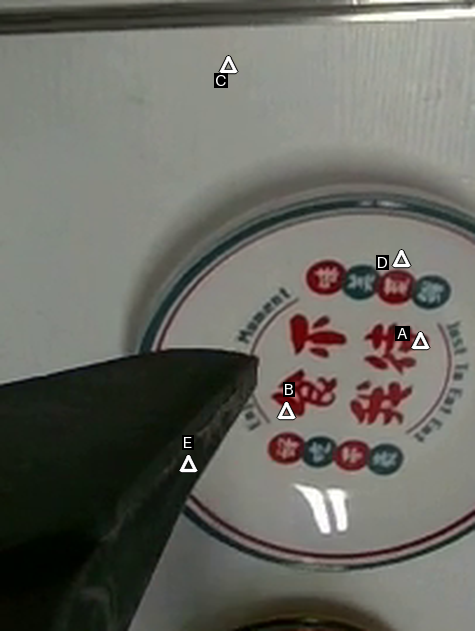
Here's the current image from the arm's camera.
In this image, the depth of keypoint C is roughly 38.4 centimeters.
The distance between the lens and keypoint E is 11.6 centimeters.
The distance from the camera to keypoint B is 46.2 centimeters.
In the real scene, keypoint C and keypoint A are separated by 16.0 centimeters, point to point.
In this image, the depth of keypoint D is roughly 41.8 centimeters.
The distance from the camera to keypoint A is 44.1 centimeters.
